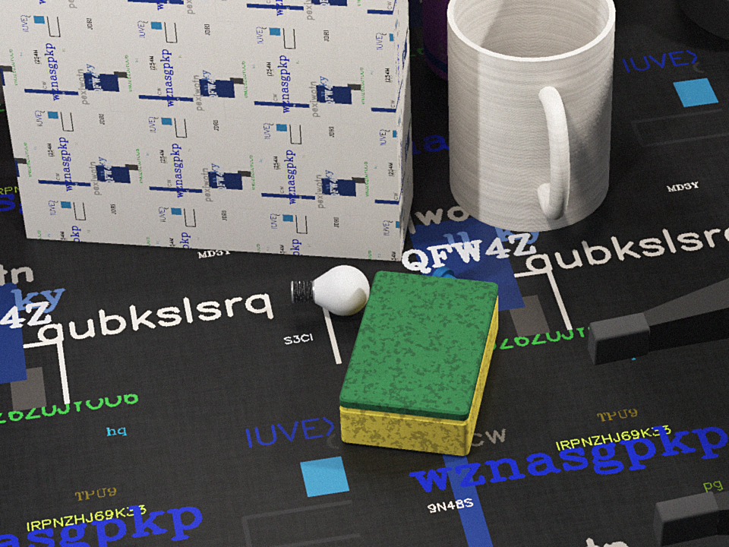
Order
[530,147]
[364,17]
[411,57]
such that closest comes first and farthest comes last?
[364,17] < [530,147] < [411,57]

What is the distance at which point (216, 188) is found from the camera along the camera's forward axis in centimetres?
131.4

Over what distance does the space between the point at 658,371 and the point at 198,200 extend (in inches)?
10.19

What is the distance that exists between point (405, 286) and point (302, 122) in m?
0.099

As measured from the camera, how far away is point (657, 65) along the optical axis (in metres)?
1.455

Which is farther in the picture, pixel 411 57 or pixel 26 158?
pixel 411 57

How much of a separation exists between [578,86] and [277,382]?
0.218 metres

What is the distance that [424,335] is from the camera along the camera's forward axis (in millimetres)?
1241

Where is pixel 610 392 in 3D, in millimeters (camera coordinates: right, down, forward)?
(123, 59, 1250)

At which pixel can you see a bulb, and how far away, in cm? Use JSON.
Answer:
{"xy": [336, 291], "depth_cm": 128.3}

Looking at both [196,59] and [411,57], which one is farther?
[411,57]

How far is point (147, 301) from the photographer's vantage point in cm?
131.4

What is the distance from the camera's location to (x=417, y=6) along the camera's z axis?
1509 millimetres

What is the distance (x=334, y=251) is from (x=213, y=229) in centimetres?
6.5

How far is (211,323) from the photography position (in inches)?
51.13

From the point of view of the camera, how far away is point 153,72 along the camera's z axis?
4.164 ft

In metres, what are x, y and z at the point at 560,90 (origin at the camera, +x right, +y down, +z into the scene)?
(0.101, -0.094, 1.287)

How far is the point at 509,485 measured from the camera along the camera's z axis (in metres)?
1.203
